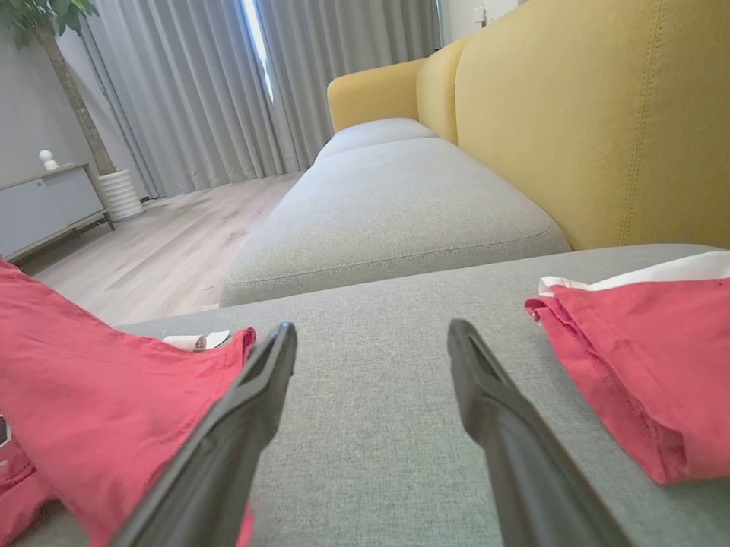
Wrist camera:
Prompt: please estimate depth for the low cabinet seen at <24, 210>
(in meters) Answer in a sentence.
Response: In this image, the depth of the low cabinet seen at <24, 210> is roughly 2.09 meters.

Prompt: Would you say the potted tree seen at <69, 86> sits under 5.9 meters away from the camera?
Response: yes

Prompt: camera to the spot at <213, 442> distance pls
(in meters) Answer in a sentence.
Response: From where the picture was taken, the spot at <213, 442> is about 0.07 meters away.

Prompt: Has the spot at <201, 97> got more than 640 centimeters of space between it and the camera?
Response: no

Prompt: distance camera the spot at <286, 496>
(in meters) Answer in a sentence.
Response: The distance from the camera to the spot at <286, 496> is 0.18 meters.

